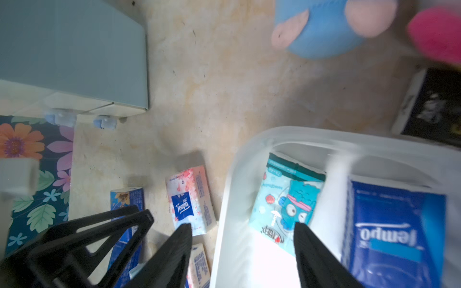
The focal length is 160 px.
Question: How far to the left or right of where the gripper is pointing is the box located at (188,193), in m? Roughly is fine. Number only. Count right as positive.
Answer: -0.06

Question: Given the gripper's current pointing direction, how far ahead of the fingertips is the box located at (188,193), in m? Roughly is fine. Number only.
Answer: 0.08

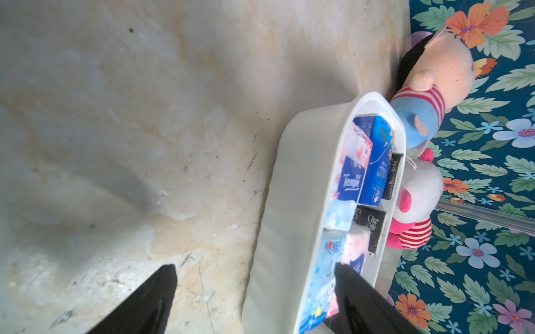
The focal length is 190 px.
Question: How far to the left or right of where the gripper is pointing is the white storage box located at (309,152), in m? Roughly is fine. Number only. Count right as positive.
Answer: 0.04

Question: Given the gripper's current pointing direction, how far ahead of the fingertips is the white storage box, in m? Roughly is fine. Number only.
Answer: 0.06

